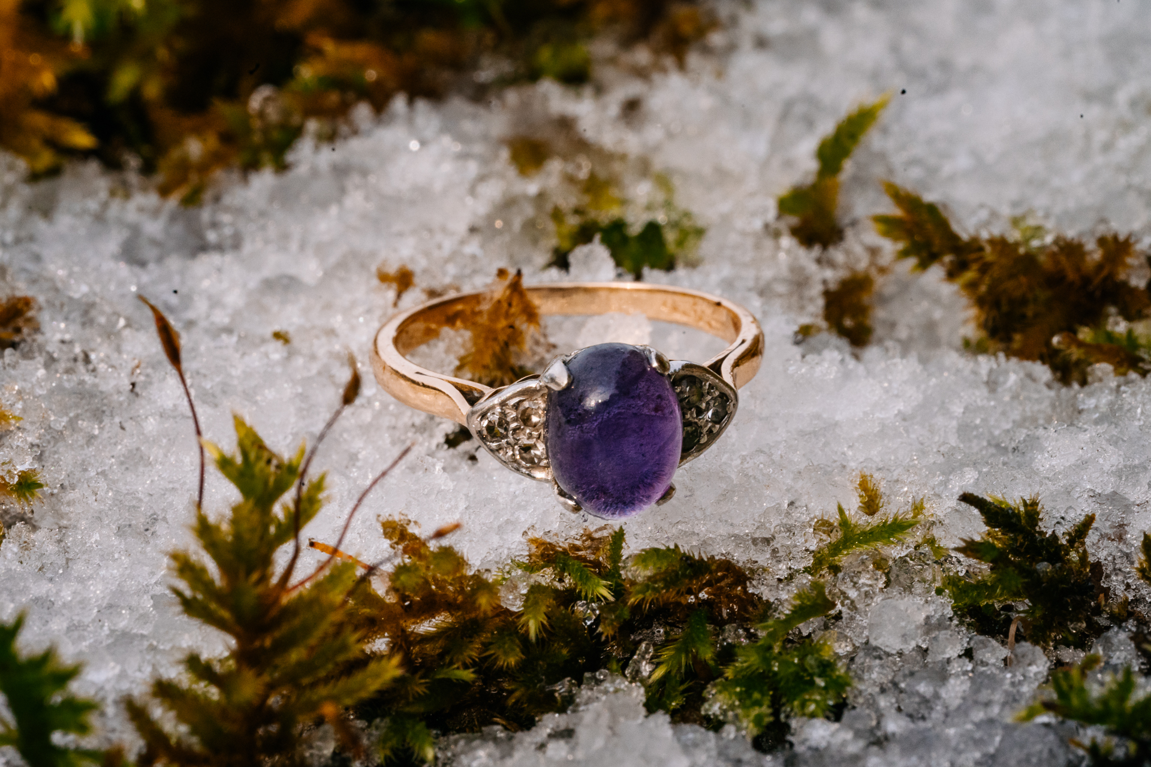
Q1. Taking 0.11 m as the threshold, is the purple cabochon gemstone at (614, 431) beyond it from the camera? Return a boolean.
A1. false

